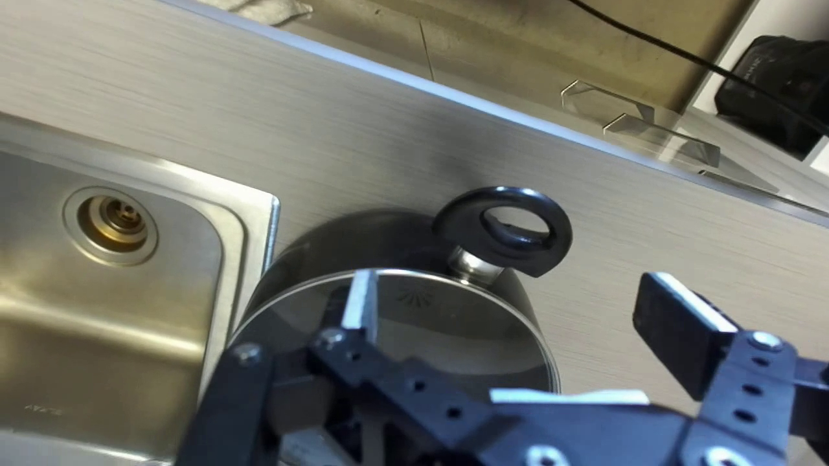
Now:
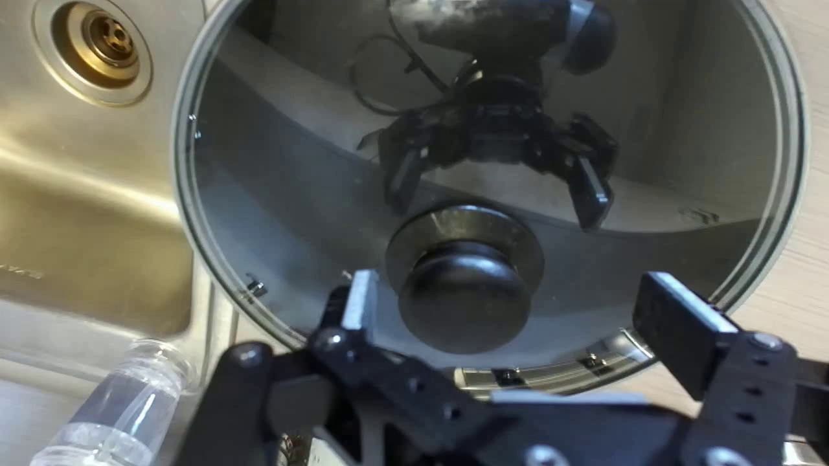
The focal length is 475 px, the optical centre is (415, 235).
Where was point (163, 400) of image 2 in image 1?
out of view
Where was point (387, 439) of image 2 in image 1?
on the gripper
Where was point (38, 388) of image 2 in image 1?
out of view
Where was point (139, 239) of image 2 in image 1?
[139, 370]
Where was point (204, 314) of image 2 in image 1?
hidden
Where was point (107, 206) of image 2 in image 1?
[111, 342]
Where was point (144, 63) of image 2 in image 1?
[150, 229]
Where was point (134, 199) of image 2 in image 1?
[133, 335]
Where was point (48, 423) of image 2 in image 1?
out of view
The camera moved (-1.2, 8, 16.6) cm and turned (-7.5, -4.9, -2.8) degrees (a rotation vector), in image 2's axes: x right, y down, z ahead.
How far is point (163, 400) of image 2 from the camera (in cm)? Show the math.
Same point in image 1: out of view, so can't triangulate
Depth ≈ 47.0 cm
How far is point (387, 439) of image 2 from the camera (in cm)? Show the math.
Same point in image 1: it moves with the camera, so can't triangulate
Depth ≈ 9.7 cm
